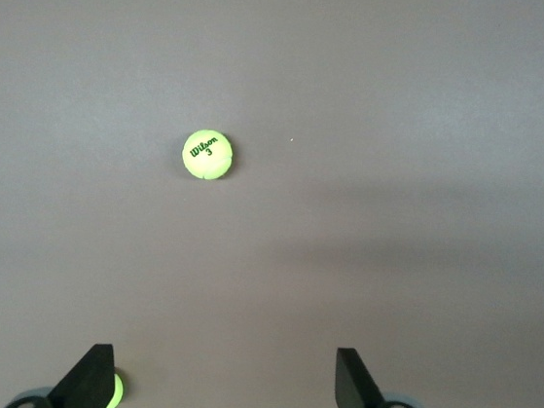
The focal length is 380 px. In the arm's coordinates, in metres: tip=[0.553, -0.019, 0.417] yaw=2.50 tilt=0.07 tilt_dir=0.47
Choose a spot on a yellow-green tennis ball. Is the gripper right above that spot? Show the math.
Yellow-green tennis ball: at (208, 154)
Where the gripper would land: (251, 224)
Gap right in the picture ≈ -0.053 m
Gap up in the picture ≈ 0.105 m
Picture right, in the arm's axes = (cos(yaw), sin(yaw)) = (cos(2.50), sin(2.50)) = (-0.801, 0.598)
Picture up, in the arm's axes = (-sin(yaw), cos(yaw)) = (-0.598, -0.801)
Move = gap right · picture right + gap up · picture up = -0.053 · (-0.801, 0.598) + 0.105 · (-0.598, -0.801) = (-0.020, -0.116) m
New position = tip + move = (0.553, -0.019) + (-0.020, -0.116) = (0.533, -0.135) m
Length of the move = √((-0.020)² + (-0.116)²) = 0.118 m
Lined up (within 0.02 m)? 0.118 ≥ 0.02, so no
